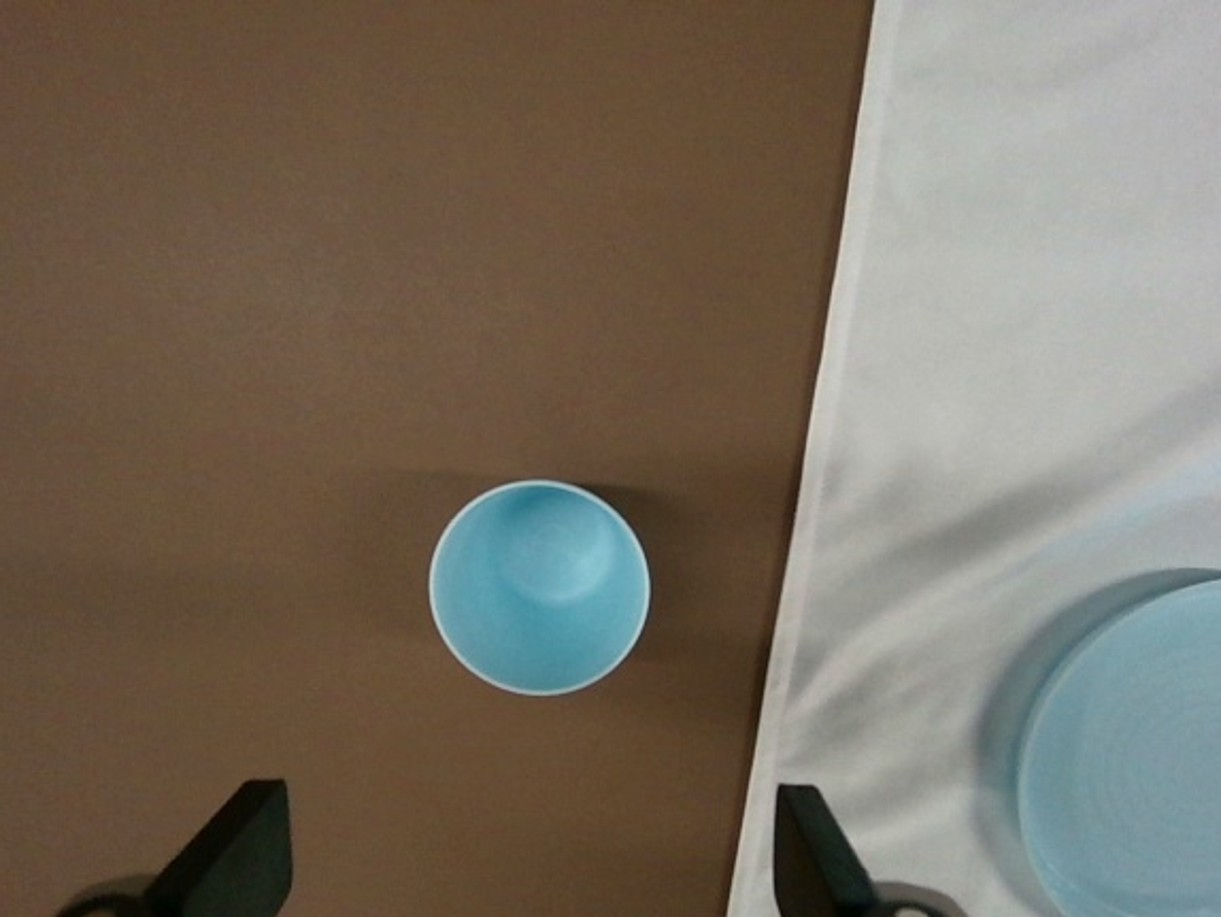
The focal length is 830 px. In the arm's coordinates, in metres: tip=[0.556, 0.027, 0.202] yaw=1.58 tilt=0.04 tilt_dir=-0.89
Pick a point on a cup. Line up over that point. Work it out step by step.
Cup: pixel (541, 584)
Spot straight below the gripper: (575, 613)
Gap right in the image ≈ -0.016 m
Gap up in the image ≈ 0.010 m
Image right, in the arm's axes = (cos(yaw), sin(yaw)) = (cos(1.58), sin(1.58)) = (-0.009, 1.000)
Image up, in the arm's axes = (-sin(yaw), cos(yaw)) = (-1.000, -0.009)
Move = gap right × image right + gap up × image up = -0.016 × (-0.009, 1.000) + 0.010 × (-1.000, -0.009) = (-0.010, -0.016) m
Goal = tip + move = (0.556, 0.027) + (-0.010, -0.016) = (0.546, 0.011) m
Length of the move = √((-0.010)² + (-0.016)²) = 0.019 m
Lined up to begin with (within 0.02 m)? 0.019 < 0.02, so yes
